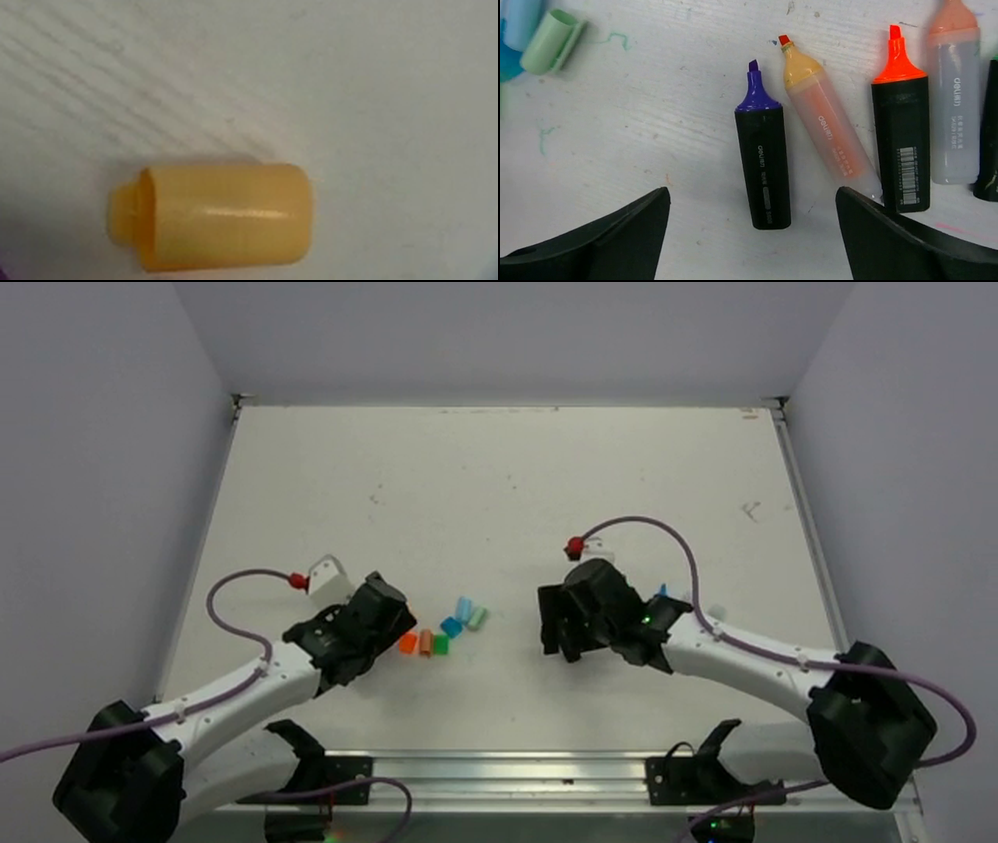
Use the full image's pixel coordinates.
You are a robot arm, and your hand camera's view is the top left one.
Input: Tell me the width of the yellow cap at (215, 215) in the real world.
Output: around 0.9 inches
Input: Need the yellow cap at (215, 215)'s length.
Output: around 1.8 inches
Input: I'd like the distance from the camera to the yellow cap at (215, 215).
Output: around 6.8 inches
